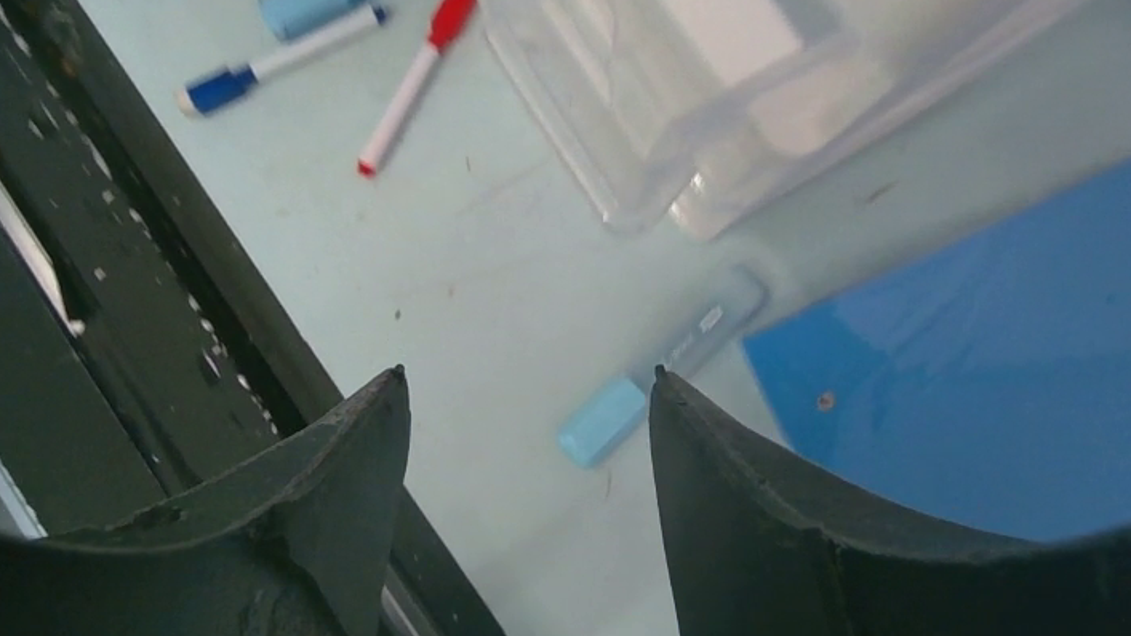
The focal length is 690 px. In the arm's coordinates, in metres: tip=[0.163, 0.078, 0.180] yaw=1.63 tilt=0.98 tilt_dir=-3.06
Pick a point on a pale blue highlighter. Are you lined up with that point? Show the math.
Pale blue highlighter: pixel (611, 416)
Spot straight below the gripper: (544, 372)
Error right in the image ≈ 0.030 m
Error up in the image ≈ -0.020 m
Image right, in the arm's axes = (cos(yaw), sin(yaw)) = (cos(1.63), sin(1.63)) = (-0.059, 0.998)
Image up, in the arm's axes = (-sin(yaw), cos(yaw)) = (-0.998, -0.059)
Move = error right × image right + error up × image up = 0.030 × (-0.059, 0.998) + (-0.020) × (-0.998, -0.059) = (0.018, 0.031) m
Goal = tip + move = (0.163, 0.078) + (0.018, 0.031) = (0.181, 0.109) m
Distance to move = √(0.018² + 0.031²) = 0.036 m
Lined up (within 0.02 m)? 0.036 ≥ 0.02, so no
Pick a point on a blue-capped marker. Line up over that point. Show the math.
Blue-capped marker: pixel (231, 82)
Spot straight below the gripper: (544, 372)
Error right in the image ≈ -0.155 m
Error up in the image ≈ 0.142 m
Image right, in the arm's axes = (cos(yaw), sin(yaw)) = (cos(1.63), sin(1.63)) = (-0.059, 0.998)
Image up, in the arm's axes = (-sin(yaw), cos(yaw)) = (-0.998, -0.059)
Move = error right × image right + error up × image up = -0.155 × (-0.059, 0.998) + 0.142 × (-0.998, -0.059) = (-0.133, -0.163) m
Goal = tip + move = (0.163, 0.078) + (-0.133, -0.163) = (0.030, -0.085) m
Distance to move = √((-0.133)² + (-0.163)²) = 0.210 m
Lined up before the move (within 0.02 m)? 0.210 ≥ 0.02, so no
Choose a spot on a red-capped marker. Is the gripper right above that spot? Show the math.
Red-capped marker: pixel (461, 0)
Spot straight below the gripper: (544, 372)
Error right in the image ≈ -0.040 m
Error up in the image ≈ 0.182 m
Image right, in the arm's axes = (cos(yaw), sin(yaw)) = (cos(1.63), sin(1.63)) = (-0.059, 0.998)
Image up, in the arm's axes = (-sin(yaw), cos(yaw)) = (-0.998, -0.059)
Move = error right × image right + error up × image up = -0.040 × (-0.059, 0.998) + 0.182 × (-0.998, -0.059) = (-0.179, -0.051) m
Goal = tip + move = (0.163, 0.078) + (-0.179, -0.051) = (-0.016, 0.027) m
Distance to move = √((-0.179)² + (-0.051)²) = 0.186 m
Lined up (within 0.02 m)? 0.186 ≥ 0.02, so no
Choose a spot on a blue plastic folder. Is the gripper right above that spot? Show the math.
Blue plastic folder: pixel (989, 384)
Spot straight below the gripper: (544, 372)
Error right in the image ≈ 0.201 m
Error up in the image ≈ -0.006 m
Image right, in the arm's axes = (cos(yaw), sin(yaw)) = (cos(1.63), sin(1.63)) = (-0.059, 0.998)
Image up, in the arm's axes = (-sin(yaw), cos(yaw)) = (-0.998, -0.059)
Move = error right × image right + error up × image up = 0.201 × (-0.059, 0.998) + (-0.006) × (-0.998, -0.059) = (-0.006, 0.201) m
Goal = tip + move = (0.163, 0.078) + (-0.006, 0.201) = (0.157, 0.279) m
Distance to move = √((-0.006)² + 0.201²) = 0.201 m
Lined up (within 0.02 m)? 0.201 ≥ 0.02, so no
